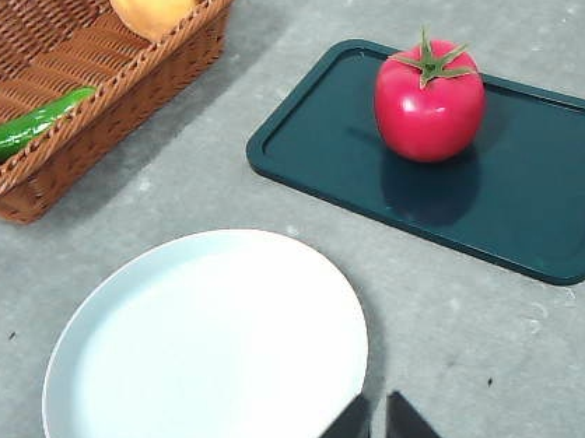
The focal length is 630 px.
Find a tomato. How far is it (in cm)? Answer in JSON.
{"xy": [428, 105], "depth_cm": 40.5}
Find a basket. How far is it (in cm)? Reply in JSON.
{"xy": [55, 69], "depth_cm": 54.8}
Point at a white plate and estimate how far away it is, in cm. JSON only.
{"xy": [203, 370], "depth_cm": 37.3}
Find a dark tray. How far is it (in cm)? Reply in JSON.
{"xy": [559, 195], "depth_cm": 43.1}
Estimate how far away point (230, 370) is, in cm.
37.1
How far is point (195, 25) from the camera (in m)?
0.477
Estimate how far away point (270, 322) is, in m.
0.388
